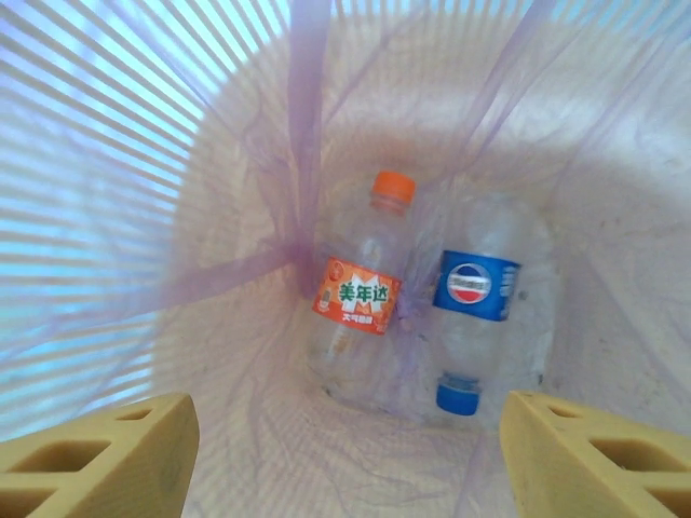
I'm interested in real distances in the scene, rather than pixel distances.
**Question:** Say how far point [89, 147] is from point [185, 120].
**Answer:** Close to 4.0 cm.

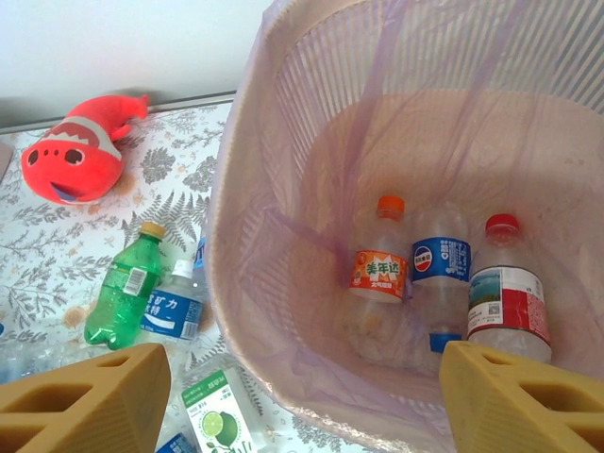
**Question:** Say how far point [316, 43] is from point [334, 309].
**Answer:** Close to 27.1 cm.

